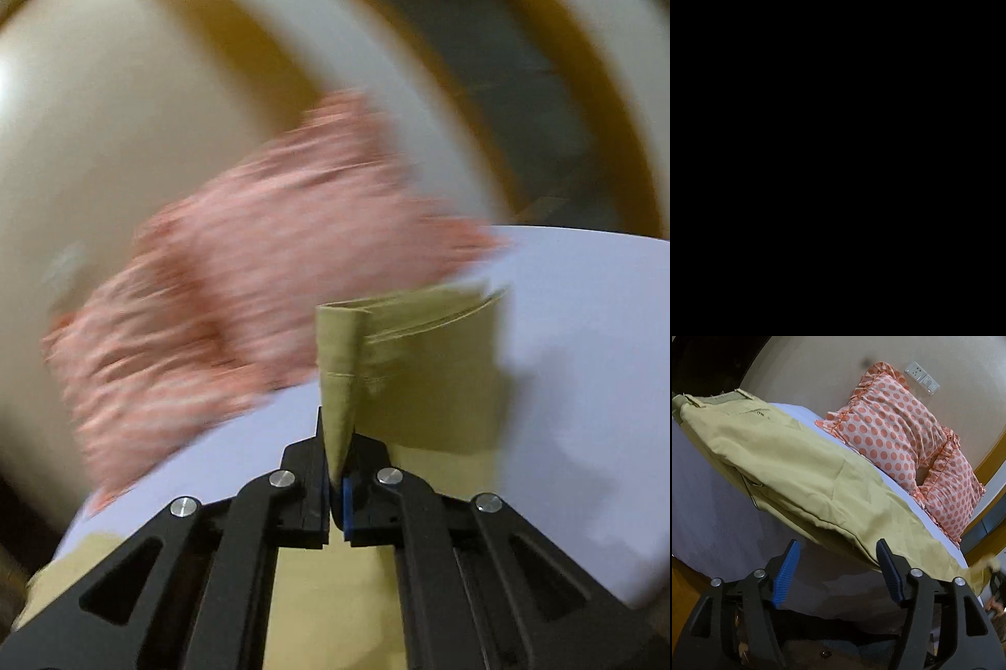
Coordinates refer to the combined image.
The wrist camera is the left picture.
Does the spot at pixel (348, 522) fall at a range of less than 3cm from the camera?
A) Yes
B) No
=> B
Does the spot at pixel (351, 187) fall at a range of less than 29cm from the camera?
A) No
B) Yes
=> A
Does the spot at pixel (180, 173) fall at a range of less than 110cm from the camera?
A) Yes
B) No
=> A
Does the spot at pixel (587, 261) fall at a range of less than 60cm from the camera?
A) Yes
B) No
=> A
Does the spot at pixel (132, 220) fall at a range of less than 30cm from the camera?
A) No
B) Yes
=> A
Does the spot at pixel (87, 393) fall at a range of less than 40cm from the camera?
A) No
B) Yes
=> A
